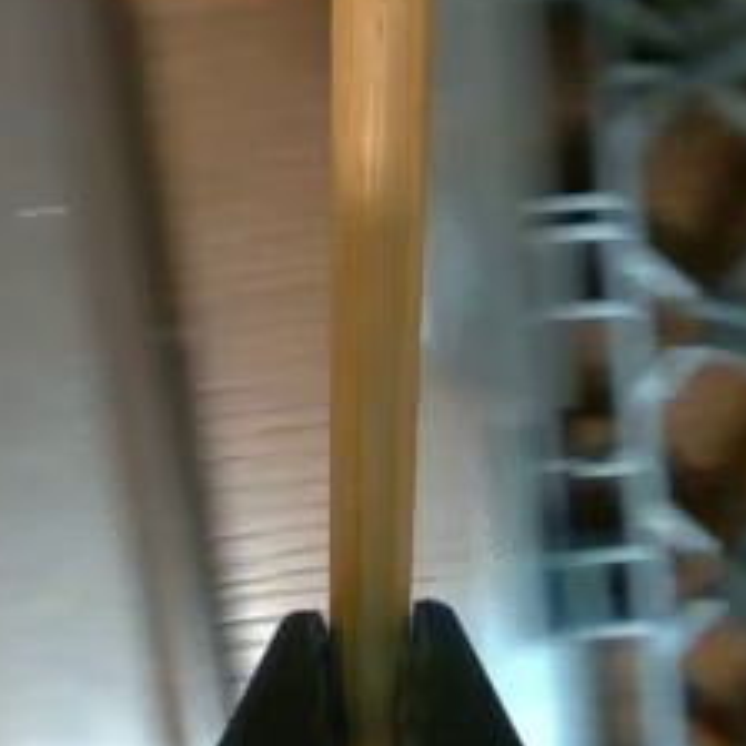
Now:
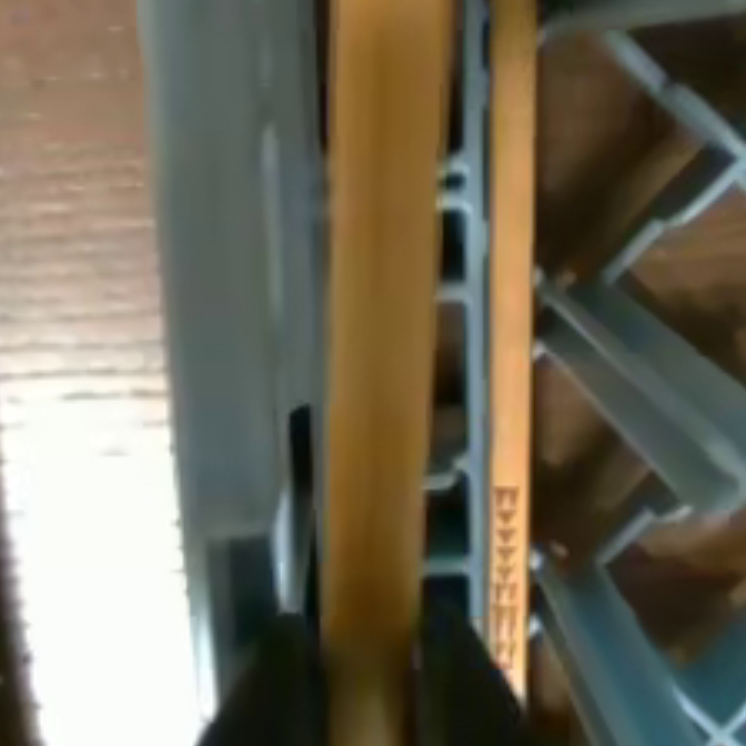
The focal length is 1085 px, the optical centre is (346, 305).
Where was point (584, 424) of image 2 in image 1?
[734, 427]
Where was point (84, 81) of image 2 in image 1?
[295, 159]
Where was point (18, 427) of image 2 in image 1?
[241, 458]
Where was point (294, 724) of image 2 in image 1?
on the gripper
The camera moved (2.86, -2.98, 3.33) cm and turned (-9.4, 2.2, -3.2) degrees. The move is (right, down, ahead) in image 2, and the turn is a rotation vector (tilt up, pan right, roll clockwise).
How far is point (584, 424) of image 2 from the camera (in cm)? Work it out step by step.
Same point in image 1: (734, 427)
Lens distortion: small
Without the rotation = (734, 427) rotated by (9.4, -2.2, 3.2) degrees = (683, 268)
Parallax in y = 268 - 424 = -156 px
Pixels from centre = 268 - 305 = -37 px
Depth = (focal length * move down - pixels from centre * move ahead) / parallax = (1085 * (-2.98) - (-37) * 3.33) / (-156) = (-3233.3 - (-123.21)) / (-156) = -3110.09 / (-156) = 19.9 cm
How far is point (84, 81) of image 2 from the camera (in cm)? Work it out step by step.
Same point in image 1: (295, 159)
Lens distortion: small
Without the rotation = (295, 159) rotated by (9.4, -2.2, 3.2) degrees = (264, -33)
Parallax in x = 264 - 84 = 180 px
Pixels from centre = 264 - 346 = -82 px
Depth = (focal length * move right - pixels from centre * move ahead) / parallax = (1085 * 2.86 - (-82) * 3.33) / 180 = (3103.1 - (-273.06)) / 180 = 3376.16 / 180 = 18.8 cm
